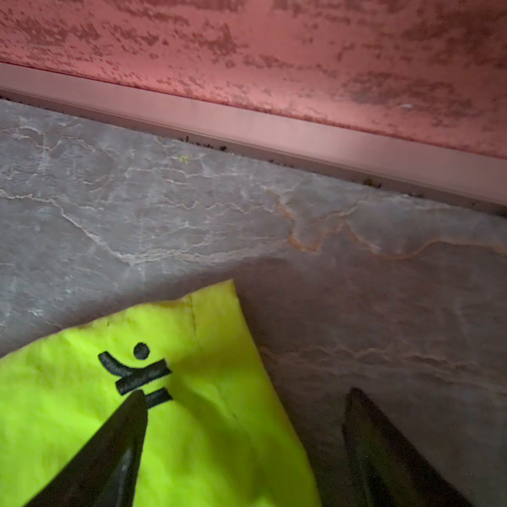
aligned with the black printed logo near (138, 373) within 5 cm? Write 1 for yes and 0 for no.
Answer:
1
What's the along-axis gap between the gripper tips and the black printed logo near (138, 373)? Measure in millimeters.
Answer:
Around 15 mm
